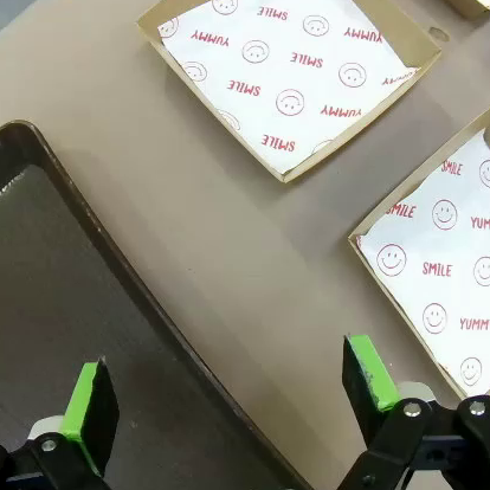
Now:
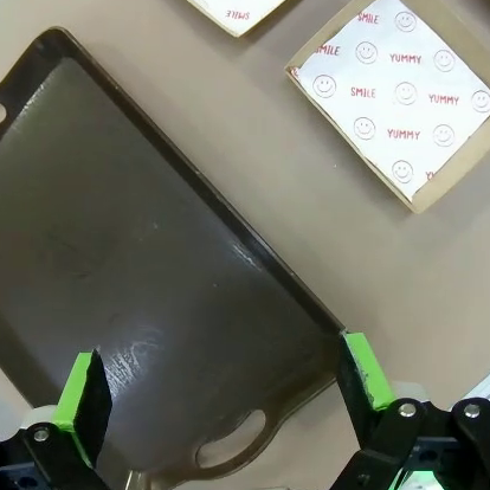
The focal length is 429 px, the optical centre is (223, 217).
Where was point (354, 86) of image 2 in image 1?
[427, 261]
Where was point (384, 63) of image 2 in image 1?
[463, 229]
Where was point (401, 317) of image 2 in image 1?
out of view
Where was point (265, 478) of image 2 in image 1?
out of view
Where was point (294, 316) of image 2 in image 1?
out of view
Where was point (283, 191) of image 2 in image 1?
[319, 396]
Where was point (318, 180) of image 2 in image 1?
hidden
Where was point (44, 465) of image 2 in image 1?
on the gripper
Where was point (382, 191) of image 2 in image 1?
[444, 396]
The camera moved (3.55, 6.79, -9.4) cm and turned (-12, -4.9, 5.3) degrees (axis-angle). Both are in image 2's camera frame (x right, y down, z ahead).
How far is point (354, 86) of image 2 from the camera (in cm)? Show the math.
Same point in image 1: (427, 261)
Lens distortion: too large to triangulate
Depth by eye ≈ 31.2 cm
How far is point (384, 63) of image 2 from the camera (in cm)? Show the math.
Same point in image 1: (463, 229)
Lens distortion: too large to triangulate
Depth by eye ≈ 30.8 cm
